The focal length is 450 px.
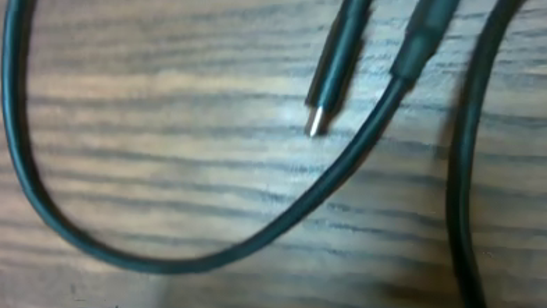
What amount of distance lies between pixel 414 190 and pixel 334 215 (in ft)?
0.069

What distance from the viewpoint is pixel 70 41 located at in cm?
13.5

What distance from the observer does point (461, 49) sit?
0.352ft

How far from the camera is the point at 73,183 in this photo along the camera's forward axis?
134 millimetres

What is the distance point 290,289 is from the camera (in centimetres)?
11.7

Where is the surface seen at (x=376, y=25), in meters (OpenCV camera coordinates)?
(0.026, -0.032, 0.113)

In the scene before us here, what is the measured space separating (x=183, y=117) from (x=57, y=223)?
4.7cm

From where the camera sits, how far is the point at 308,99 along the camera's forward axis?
0.116 metres

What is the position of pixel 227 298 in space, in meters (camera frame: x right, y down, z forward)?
(-0.012, 0.039, 0.121)

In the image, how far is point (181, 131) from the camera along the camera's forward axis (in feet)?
0.412

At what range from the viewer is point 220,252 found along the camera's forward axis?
122mm

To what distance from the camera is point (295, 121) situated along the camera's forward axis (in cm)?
11.8

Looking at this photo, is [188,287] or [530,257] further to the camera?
[188,287]

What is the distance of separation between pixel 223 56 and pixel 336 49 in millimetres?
31

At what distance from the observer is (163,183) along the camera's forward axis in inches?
4.98

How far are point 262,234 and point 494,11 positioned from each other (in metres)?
0.080

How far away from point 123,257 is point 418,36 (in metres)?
0.098

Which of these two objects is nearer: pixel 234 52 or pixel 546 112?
pixel 546 112

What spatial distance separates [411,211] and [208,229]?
0.054 meters

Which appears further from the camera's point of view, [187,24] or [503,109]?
[187,24]

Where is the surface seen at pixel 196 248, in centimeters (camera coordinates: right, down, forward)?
(-2.0, 2.6, 12.4)
